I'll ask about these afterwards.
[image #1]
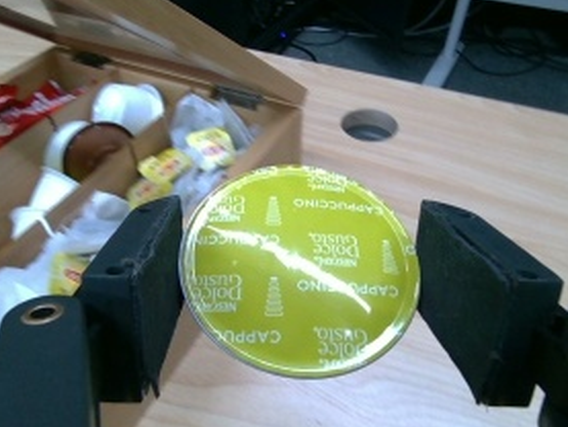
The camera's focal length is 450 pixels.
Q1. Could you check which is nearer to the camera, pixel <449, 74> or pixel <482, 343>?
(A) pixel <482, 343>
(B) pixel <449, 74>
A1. A

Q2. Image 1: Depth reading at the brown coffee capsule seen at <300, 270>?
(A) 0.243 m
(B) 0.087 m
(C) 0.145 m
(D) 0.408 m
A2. B

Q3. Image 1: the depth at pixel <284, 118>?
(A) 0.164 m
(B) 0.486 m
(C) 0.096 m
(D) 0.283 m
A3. D

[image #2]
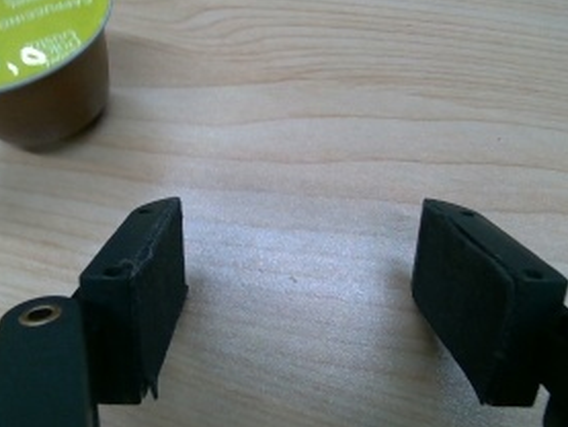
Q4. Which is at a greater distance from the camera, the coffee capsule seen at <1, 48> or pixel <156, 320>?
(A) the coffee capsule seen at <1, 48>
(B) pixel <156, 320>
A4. A

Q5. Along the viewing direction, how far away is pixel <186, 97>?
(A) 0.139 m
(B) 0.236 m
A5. A

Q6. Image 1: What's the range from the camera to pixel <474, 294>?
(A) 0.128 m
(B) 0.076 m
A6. B

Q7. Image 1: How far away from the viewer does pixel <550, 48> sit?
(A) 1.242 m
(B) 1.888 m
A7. B

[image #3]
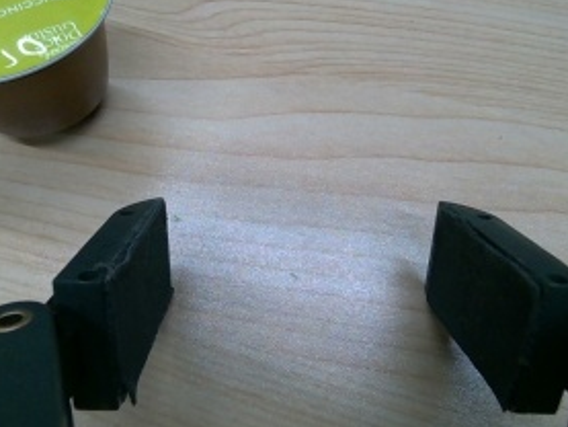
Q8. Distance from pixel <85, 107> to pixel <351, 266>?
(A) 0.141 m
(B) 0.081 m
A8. B

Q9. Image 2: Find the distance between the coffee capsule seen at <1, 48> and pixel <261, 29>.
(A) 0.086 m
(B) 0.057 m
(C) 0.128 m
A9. A

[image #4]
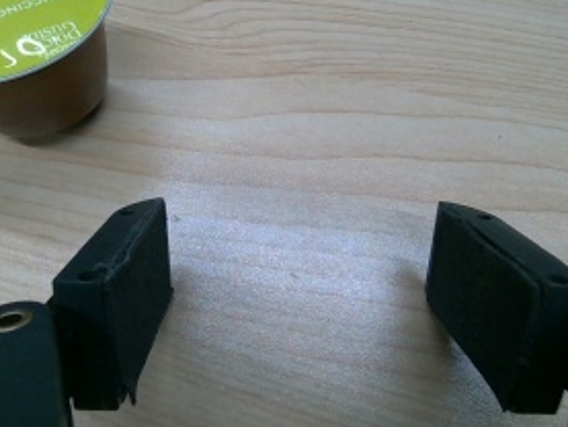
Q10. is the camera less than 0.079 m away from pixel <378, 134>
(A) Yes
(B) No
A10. B

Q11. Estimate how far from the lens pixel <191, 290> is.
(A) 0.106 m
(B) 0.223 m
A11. A

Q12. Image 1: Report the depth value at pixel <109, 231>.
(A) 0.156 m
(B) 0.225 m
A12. B

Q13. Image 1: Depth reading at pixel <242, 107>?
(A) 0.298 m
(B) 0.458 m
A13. A

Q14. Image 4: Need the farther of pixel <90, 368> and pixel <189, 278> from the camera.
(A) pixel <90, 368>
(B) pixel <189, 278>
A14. B

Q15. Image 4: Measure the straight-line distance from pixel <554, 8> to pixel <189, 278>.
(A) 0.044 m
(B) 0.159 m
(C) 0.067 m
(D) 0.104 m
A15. B

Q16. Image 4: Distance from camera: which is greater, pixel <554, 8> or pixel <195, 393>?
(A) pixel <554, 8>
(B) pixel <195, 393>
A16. A

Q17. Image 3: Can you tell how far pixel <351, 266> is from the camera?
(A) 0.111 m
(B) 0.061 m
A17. A

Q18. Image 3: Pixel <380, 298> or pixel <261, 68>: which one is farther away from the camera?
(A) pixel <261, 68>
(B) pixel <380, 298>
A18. A

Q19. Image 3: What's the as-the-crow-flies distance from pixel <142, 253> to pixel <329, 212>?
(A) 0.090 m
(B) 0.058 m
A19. B

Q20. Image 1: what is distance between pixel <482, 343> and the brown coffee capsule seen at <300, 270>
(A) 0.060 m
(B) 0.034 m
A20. B

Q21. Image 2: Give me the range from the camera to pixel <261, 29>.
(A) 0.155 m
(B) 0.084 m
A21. A

